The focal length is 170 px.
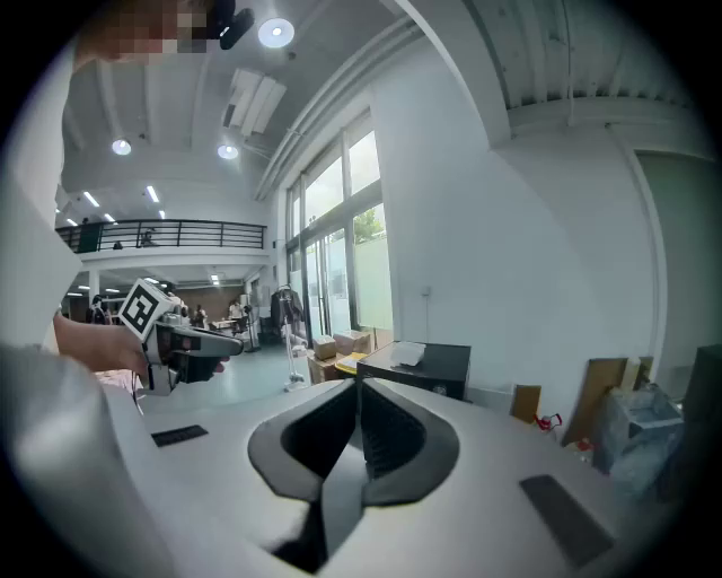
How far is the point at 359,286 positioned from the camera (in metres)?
2.624

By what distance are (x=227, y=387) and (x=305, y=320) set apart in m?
2.136

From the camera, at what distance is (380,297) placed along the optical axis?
231.7 cm

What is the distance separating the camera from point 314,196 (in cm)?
372.1

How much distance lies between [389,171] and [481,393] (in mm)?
2340

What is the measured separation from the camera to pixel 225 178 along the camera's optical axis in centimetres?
404.1

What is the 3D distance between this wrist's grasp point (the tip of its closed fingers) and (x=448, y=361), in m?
0.939

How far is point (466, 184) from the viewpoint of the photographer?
1200mm

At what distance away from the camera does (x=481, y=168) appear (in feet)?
3.575

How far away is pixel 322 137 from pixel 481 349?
15.521 feet

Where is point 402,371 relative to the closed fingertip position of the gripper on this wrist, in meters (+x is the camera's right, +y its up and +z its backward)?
(0.217, -0.351, -0.681)

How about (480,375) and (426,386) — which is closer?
(426,386)

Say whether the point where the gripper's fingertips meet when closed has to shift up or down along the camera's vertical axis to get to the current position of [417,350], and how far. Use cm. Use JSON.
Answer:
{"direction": "down", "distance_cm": 26.6}

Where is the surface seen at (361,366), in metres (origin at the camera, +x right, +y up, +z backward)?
(0.010, -0.443, -0.949)

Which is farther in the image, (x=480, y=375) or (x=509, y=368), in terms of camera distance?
(x=480, y=375)

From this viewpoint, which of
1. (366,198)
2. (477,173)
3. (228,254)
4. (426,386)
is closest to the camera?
(426,386)

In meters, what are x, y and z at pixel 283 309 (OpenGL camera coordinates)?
(-1.664, -0.419, -3.533)

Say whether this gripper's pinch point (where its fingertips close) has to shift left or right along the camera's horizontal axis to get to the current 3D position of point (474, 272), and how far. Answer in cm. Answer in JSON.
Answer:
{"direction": "right", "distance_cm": 93.4}

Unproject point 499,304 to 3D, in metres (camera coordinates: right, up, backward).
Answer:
(1.067, -0.103, -1.093)

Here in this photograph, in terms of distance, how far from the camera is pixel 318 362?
1.878 meters

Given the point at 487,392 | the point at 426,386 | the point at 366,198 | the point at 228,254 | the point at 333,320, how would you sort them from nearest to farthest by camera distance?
1. the point at 426,386
2. the point at 487,392
3. the point at 366,198
4. the point at 333,320
5. the point at 228,254

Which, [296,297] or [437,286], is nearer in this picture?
[437,286]

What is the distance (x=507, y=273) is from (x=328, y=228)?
9.474 feet

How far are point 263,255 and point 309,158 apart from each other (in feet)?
10.555

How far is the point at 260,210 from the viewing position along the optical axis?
5038mm

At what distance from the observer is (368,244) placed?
2486 mm

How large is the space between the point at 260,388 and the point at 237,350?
2504 millimetres
